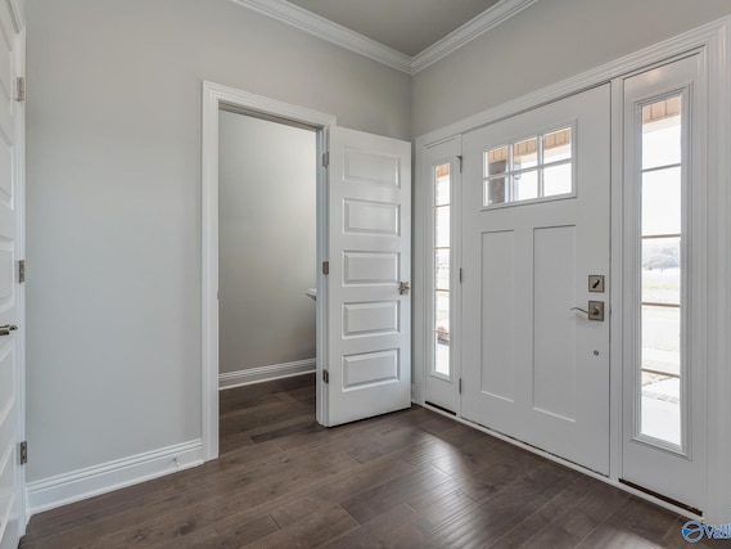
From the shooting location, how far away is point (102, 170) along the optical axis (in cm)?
188

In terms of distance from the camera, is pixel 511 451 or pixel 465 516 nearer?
pixel 465 516

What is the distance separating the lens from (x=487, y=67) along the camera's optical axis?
2657mm

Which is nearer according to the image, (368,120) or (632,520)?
(632,520)

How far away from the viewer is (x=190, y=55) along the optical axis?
2.15m

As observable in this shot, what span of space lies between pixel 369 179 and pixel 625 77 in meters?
1.58

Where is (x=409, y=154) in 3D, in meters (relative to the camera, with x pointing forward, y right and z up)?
(3.07, 0.35, 0.97)

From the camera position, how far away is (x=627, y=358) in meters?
1.99

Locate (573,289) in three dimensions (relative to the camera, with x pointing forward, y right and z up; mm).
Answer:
(2211, 1184, -88)

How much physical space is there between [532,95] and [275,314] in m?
2.93

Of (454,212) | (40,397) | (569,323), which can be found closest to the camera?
(40,397)

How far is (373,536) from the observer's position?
1607 millimetres

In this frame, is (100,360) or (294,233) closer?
(100,360)

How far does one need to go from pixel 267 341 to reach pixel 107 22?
110 inches

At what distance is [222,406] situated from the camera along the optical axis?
9.98 feet

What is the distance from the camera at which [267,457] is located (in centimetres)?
226

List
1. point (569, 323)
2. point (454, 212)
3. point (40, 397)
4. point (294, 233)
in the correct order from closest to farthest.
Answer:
point (40, 397) < point (569, 323) < point (454, 212) < point (294, 233)

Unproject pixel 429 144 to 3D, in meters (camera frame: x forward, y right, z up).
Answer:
(3.03, 0.50, 1.03)

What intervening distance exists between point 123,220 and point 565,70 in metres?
2.61

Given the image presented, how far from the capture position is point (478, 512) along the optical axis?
1.79 m

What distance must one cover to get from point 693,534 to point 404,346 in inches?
72.0

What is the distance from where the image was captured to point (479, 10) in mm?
2578

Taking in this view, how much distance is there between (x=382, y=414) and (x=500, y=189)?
6.10 feet
